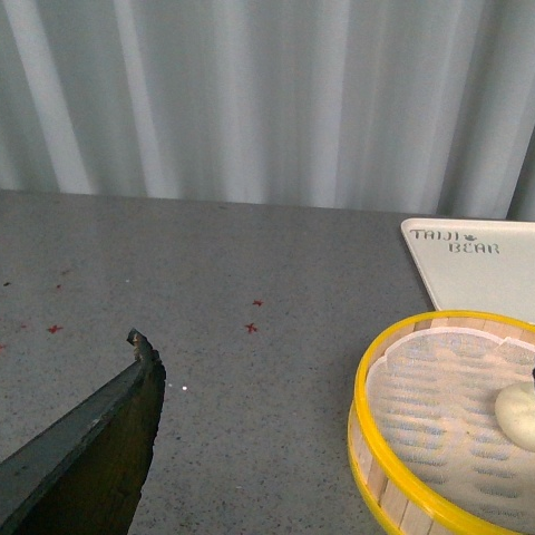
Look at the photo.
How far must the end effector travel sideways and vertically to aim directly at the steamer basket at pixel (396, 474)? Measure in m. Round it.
Right by 0.05 metres / down by 0.18 metres
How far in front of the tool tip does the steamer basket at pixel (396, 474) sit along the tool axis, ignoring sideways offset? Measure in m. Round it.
0.10 metres
